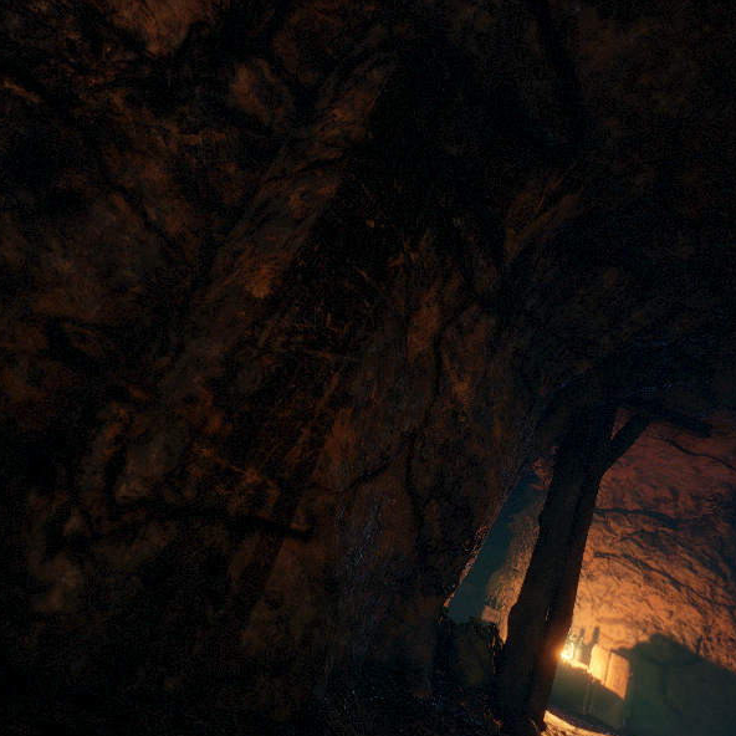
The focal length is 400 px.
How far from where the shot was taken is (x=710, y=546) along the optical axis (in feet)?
24.8

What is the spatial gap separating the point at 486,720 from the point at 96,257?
546 centimetres

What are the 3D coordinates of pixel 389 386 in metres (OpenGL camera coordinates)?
(0.16, -0.13, -2.90)

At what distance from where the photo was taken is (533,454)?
5158 millimetres

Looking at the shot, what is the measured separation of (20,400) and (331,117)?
2.84 metres

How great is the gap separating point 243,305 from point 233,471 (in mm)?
914

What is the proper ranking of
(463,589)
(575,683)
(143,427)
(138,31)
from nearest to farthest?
(143,427)
(138,31)
(575,683)
(463,589)

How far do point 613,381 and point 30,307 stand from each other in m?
5.94

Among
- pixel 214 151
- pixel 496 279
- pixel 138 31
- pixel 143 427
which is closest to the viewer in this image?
pixel 143 427

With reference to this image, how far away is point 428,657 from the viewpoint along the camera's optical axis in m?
4.25

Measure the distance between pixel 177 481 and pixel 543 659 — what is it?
4.54 m

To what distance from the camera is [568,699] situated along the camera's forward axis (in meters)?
6.60

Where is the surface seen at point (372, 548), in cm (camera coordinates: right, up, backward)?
(3, -147, -319)

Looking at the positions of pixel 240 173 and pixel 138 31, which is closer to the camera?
pixel 138 31

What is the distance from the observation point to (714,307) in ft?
13.3

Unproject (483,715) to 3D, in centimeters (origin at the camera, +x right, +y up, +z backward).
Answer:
(119, -360, -405)

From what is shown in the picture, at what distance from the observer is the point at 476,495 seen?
4.08 meters

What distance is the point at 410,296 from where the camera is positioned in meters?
2.97

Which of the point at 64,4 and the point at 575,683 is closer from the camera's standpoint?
the point at 64,4

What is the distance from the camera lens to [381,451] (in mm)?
2982

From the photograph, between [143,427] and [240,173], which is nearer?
[143,427]

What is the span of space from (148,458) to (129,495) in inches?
7.2

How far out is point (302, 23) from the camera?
3.07m
